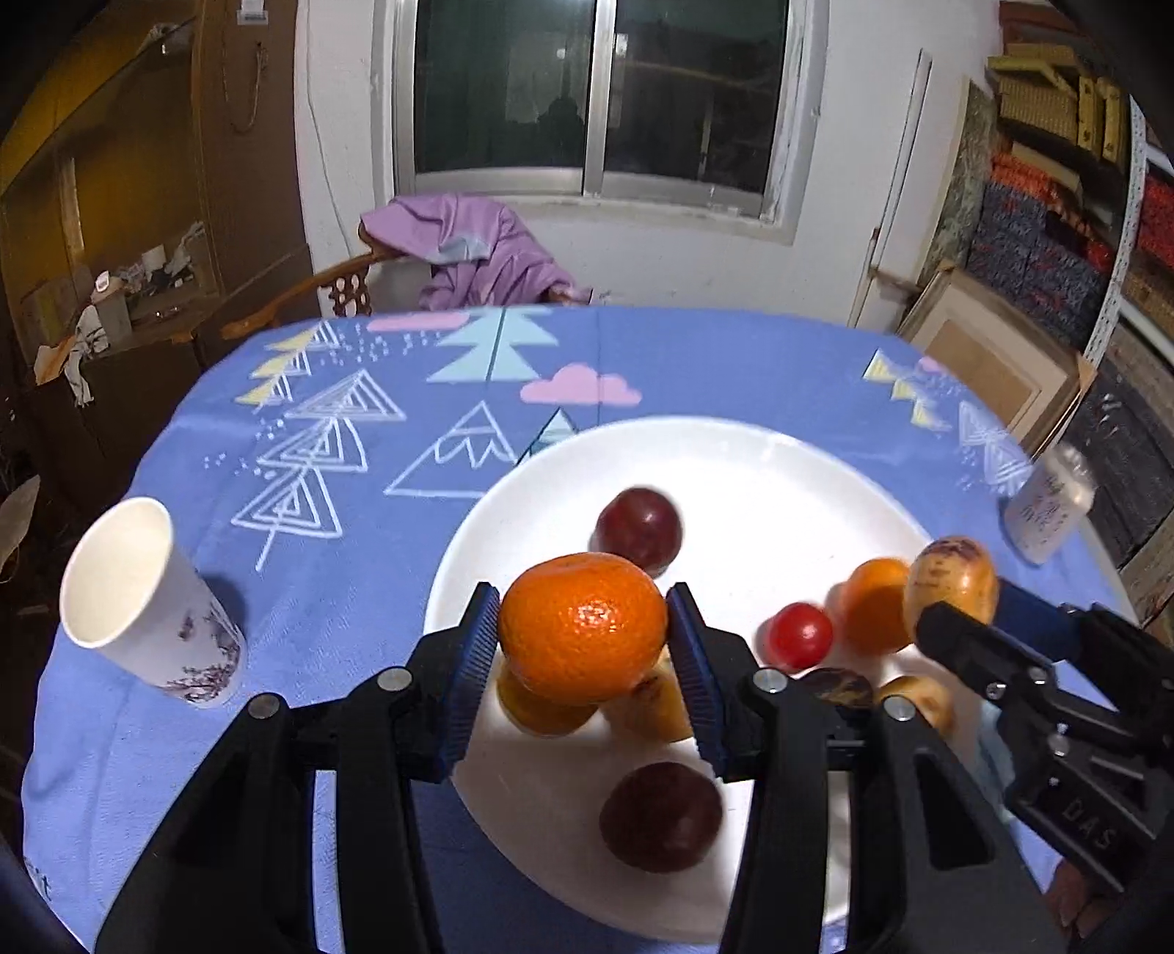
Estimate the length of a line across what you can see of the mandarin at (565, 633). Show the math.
True span ≈ 4.2 cm
Endpoints: (505, 654), (664, 601)
Span in the image = √((664 − 505)² + (654 − 601)²) = 168 px
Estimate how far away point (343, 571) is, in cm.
20.9
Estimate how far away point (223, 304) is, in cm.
65.3
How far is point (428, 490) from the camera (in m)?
0.253
